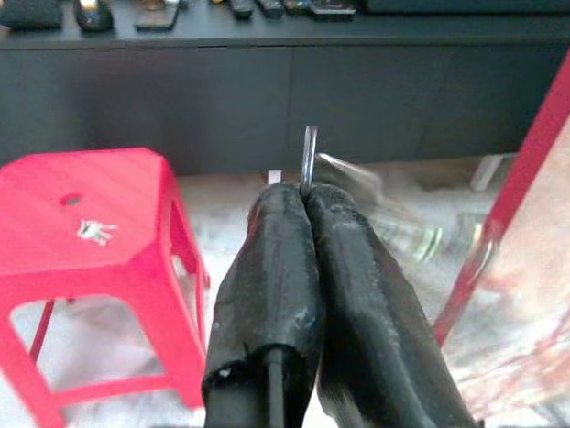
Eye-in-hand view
Of the two, the point at [94, 324] and the point at [178, 321], which one is farther back? Tell me briefly.
The point at [94, 324].
Quick one: how much further out is the point at [251, 134] than the point at [147, 235] in m? Answer in a sentence.
Depth difference is 0.381 meters.
How far is the point at [140, 374] from me, looking through this camera in m? Answer in a sentence.
It's 0.822 meters away.
Distance between the point at [147, 235] and the point at [140, 374] please
Measure in m. Answer in a sentence.
They're about 0.480 meters apart.
Tell me the distance from the viewpoint to the point at [304, 27]. Measure in m. Tell me briefly.
Somewhere near 0.805 meters.
Can you measure the point at [94, 324] to the point at [178, 321] in m? Tell me briefly.
Estimated: 0.487 meters.
